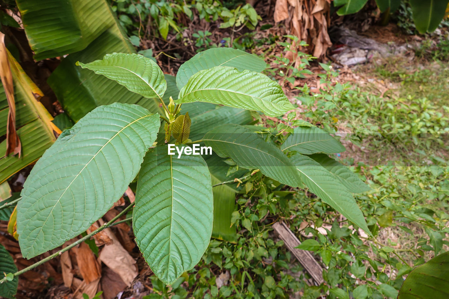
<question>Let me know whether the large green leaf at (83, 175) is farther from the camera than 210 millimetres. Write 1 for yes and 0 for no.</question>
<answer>1</answer>
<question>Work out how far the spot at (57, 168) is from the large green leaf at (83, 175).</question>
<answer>28 millimetres</answer>
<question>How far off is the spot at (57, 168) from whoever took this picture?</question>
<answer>284 millimetres</answer>
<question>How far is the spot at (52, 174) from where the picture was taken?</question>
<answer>283 millimetres</answer>
